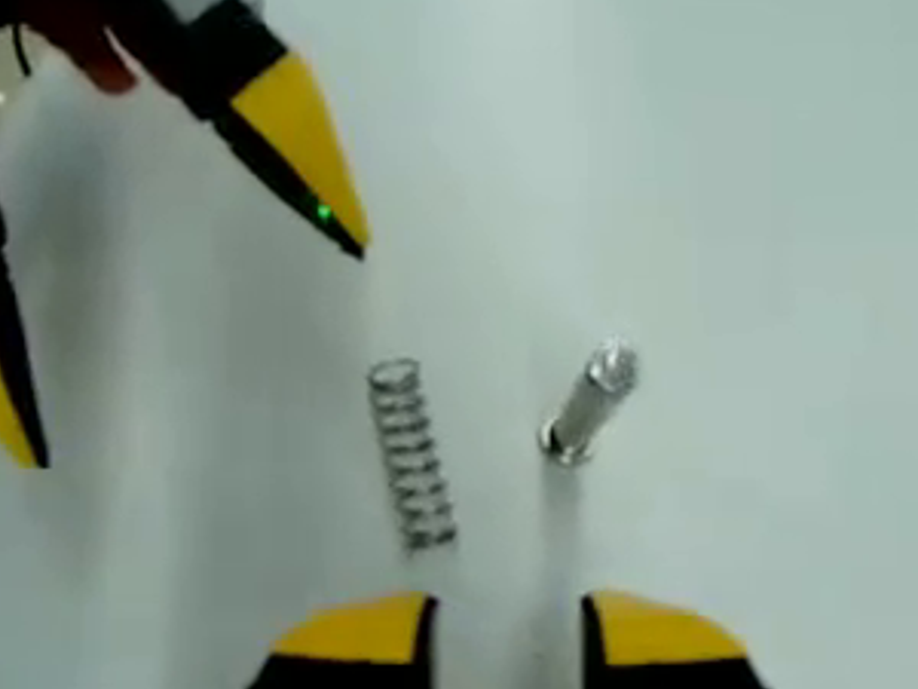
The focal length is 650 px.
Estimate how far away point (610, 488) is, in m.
0.177
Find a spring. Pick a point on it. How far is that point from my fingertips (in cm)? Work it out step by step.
Where the fingertips would meet: pixel (531, 588), depth ≈ 12.5 cm
Spring: pixel (417, 485), depth ≈ 16.6 cm
Ahead = object depth - fingertip depth = 16.6 - 12.5 = 4.1 cm
Right of the fingertips ≈ -2.9 cm
Down from the fingertips ≈ -1.1 cm
Straight-line distance = √(ahead² + right² + down²) = √(4.1² + (-2.9)² + (-1.1)²) = 5.1 cm
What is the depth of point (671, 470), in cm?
18.1
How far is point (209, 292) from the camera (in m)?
0.193
